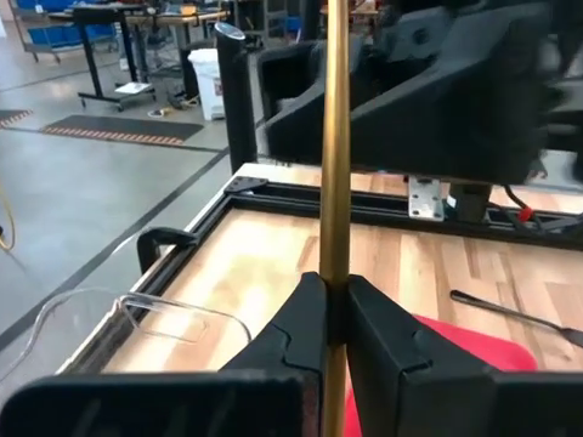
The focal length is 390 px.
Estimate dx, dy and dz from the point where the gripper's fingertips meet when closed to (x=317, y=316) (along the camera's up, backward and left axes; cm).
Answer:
(0.1, 3.1, 0.7)

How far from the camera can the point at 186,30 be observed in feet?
14.63

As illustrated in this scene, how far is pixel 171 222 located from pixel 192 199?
273 mm

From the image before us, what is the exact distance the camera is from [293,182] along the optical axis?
699mm

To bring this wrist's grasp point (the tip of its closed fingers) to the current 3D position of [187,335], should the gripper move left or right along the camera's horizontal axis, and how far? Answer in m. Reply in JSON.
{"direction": "left", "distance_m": 0.121}

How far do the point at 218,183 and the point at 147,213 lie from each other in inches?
20.63

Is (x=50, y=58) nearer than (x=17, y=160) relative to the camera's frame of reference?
No

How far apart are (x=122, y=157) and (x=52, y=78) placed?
3.05 metres

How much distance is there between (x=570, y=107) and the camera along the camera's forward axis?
13.2 cm

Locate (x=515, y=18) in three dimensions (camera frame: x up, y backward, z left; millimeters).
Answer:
(60, -116, -67)

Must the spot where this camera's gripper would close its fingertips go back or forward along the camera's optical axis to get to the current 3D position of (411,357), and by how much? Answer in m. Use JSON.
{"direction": "back", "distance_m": 0.048}

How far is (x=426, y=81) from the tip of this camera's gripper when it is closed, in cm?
6.7

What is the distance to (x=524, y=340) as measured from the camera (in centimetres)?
40.0

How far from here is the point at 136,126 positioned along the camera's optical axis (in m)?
3.67

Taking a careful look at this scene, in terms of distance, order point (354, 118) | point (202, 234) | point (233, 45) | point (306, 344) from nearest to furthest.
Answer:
point (306, 344), point (354, 118), point (202, 234), point (233, 45)

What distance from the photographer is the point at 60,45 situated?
534.2 cm

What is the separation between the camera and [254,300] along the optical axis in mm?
459

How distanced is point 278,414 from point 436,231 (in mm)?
581

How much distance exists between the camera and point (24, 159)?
302.7 centimetres

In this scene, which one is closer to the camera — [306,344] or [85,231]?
[306,344]

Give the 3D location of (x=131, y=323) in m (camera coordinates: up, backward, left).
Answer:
(-0.113, -0.422, 0.171)

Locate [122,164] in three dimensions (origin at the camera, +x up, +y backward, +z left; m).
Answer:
(0.402, -2.944, 1.261)

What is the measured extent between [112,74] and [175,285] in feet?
16.31

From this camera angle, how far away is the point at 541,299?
452 millimetres

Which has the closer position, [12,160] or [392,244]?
[392,244]

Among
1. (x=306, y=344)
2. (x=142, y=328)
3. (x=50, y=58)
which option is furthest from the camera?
(x=50, y=58)

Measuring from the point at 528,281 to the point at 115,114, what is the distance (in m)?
4.22
